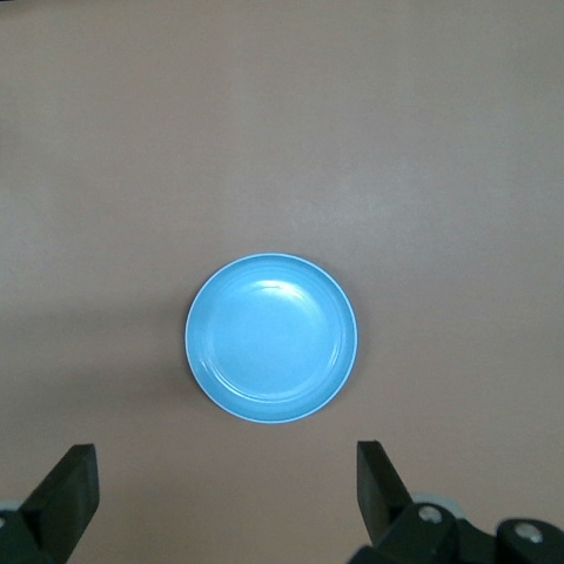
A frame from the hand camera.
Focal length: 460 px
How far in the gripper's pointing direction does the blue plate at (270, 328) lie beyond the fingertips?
about 372 mm
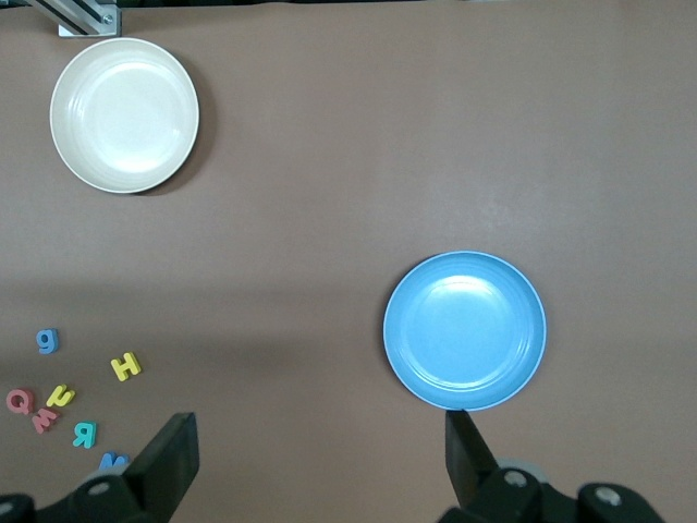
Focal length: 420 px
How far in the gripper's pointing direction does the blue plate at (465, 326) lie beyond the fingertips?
about 361 mm
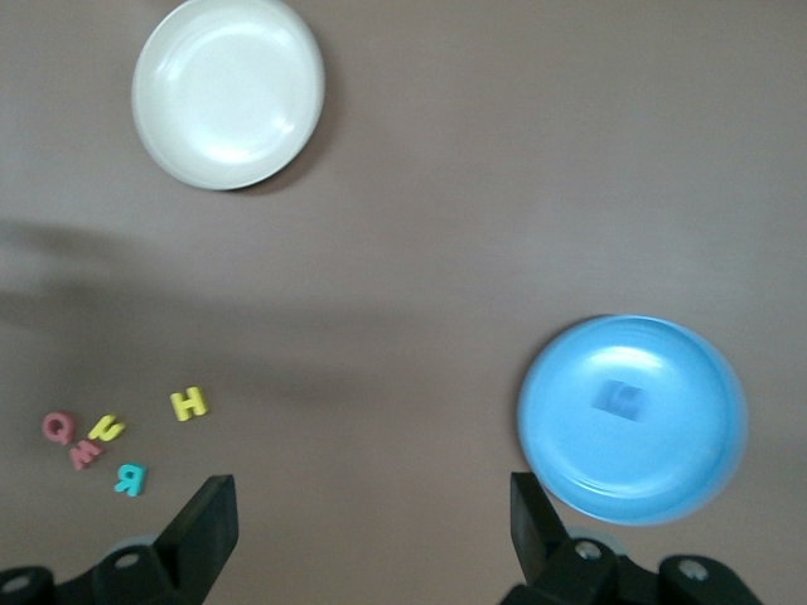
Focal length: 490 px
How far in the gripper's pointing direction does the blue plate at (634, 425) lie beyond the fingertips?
about 295 mm
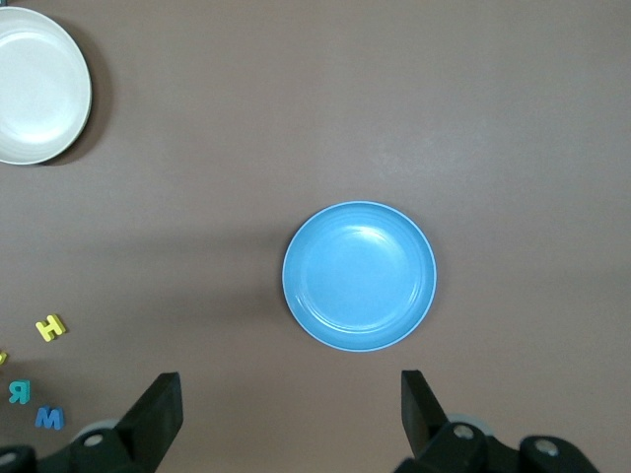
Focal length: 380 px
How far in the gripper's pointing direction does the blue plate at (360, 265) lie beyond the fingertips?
about 342 mm
